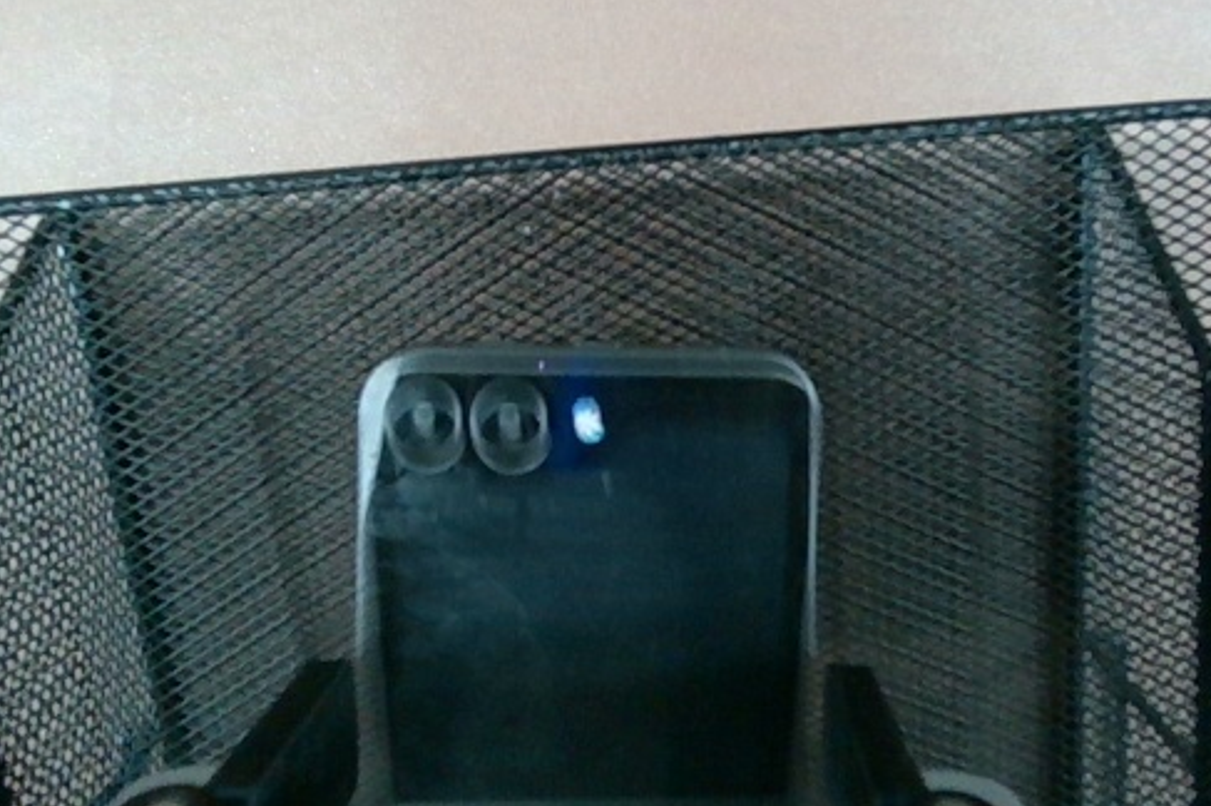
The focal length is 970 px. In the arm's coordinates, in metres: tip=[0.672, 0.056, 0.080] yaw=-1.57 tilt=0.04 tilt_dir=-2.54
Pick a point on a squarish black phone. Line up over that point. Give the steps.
Squarish black phone: at (585, 598)
Going straight down, the gripper lands at: (597, 702)
Error right in the picture ≈ -0.001 m
Error up in the picture ≈ 0.022 m
Picture right, in the arm's axes = (cos(yaw), sin(yaw)) = (cos(-1.57), sin(-1.57)) = (0.001, -1.000)
Picture up, in the arm's axes = (-sin(yaw), cos(yaw)) = (1.000, 0.001)
Move = error right × picture right + error up × picture up = -0.001 × (0.001, -1.000) + 0.022 × (1.000, 0.001) = (0.022, 0.001) m
Goal = tip + move = (0.672, 0.056) + (0.022, 0.001) = (0.694, 0.057) m
Length of the move = √(0.022² + 0.001²) = 0.022 m
Lined up before moving (within 0.02 m)? 0.022 ≥ 0.02, so no
